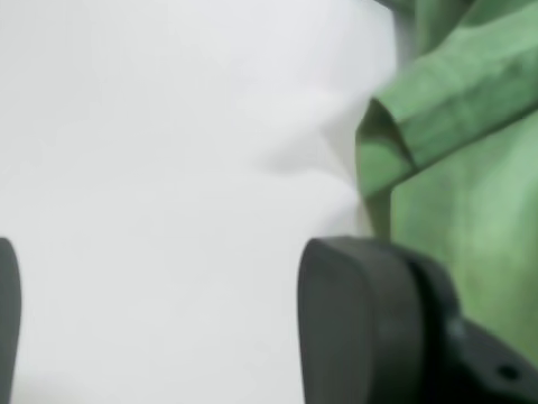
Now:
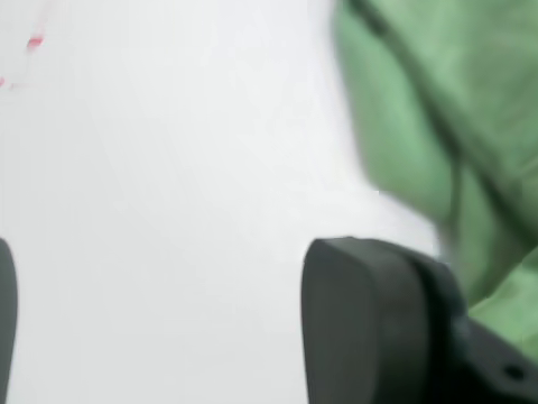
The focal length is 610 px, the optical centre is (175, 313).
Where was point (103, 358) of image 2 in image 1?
[71, 179]
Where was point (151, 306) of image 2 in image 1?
[115, 126]
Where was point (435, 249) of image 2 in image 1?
[391, 39]
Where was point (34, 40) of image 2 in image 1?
out of view
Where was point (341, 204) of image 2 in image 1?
[298, 9]
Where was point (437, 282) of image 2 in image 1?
on the gripper
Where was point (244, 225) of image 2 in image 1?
[203, 40]
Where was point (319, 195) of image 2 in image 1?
[277, 3]
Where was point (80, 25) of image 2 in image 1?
out of view
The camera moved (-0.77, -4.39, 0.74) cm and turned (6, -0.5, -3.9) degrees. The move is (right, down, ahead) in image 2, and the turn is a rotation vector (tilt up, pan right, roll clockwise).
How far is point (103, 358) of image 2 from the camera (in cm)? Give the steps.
In image 1: (71, 179)
Lens distortion: small
Corrected for the turn = (71, 179) rotated by (-6, 0.5, 3.9) degrees = (85, 238)
Parallax in y = 238 - 358 = -120 px
Pixels from centre = 238 - 313 = -75 px
Depth = (focal length · move down - pixels from centre · move ahead) / parallax = (610 · (-4.39) - (-75) · 0.74) / (-120) = (-2677.9 - (-55.5)) / (-120) = -2622.4 / (-120) = 21.9 cm
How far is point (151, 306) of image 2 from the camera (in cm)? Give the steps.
In image 1: (115, 126)
Lens distortion: small
Corrected for the turn = (115, 126) rotated by (-6, 0.5, 3.9) degrees = (132, 191)
Parallax in y = 191 - 306 = -115 px
Pixels from centre = 191 - 313 = -122 px
Depth = (focal length · move down - pixels from centre · move ahead) / parallax = (610 · (-4.39) - (-122) · 0.74) / (-115) = (-2677.9 - (-90.28)) / (-115) = -2587.62 / (-115) = 22.5 cm
